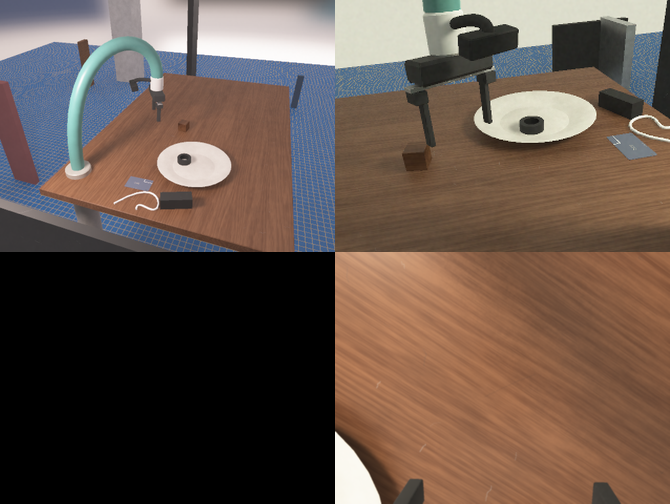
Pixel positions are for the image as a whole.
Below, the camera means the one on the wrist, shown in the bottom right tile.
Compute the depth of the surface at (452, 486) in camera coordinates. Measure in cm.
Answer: 24.7 centimeters
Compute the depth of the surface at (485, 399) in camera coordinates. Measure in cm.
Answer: 23.5 centimeters
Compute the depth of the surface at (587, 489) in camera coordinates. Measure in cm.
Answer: 24.8 centimeters
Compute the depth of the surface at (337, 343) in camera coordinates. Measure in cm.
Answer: 22.7 centimeters
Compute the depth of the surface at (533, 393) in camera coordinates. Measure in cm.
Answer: 23.4 centimeters
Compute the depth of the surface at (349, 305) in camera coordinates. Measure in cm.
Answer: 22.2 centimeters
